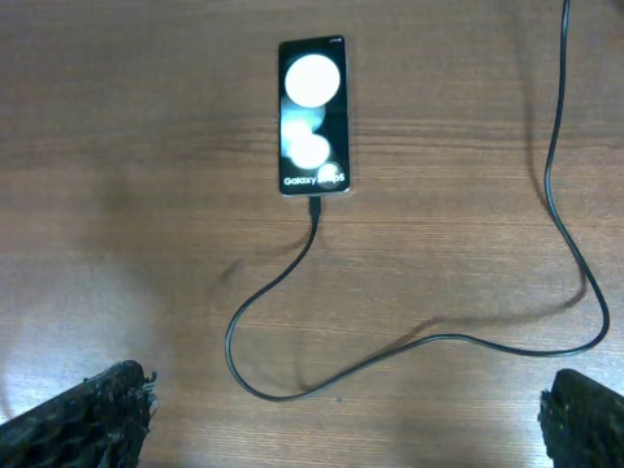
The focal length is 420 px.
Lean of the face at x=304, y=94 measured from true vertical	90°
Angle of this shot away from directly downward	16°
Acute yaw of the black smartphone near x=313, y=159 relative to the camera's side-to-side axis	89°
